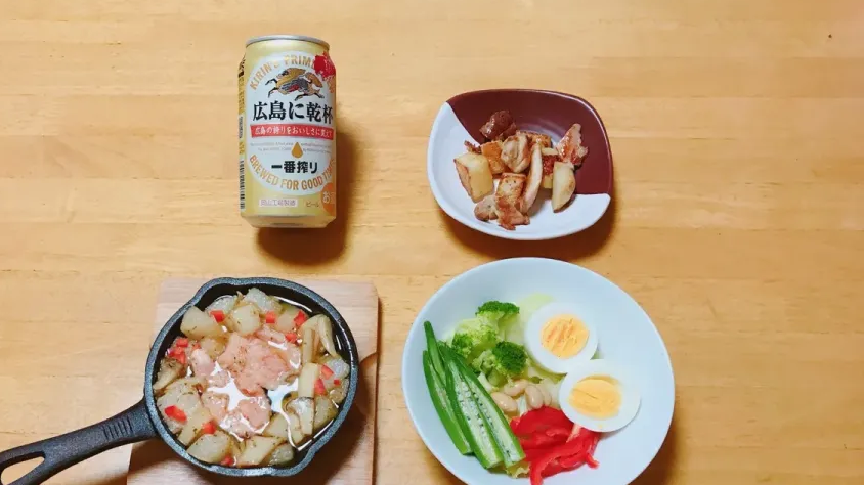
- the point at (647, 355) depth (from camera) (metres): 0.506
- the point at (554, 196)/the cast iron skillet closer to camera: cast iron skillet
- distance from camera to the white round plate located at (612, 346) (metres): 0.523
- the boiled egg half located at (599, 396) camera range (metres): 0.506
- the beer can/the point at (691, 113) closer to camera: beer can
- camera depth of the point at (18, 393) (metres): 0.548
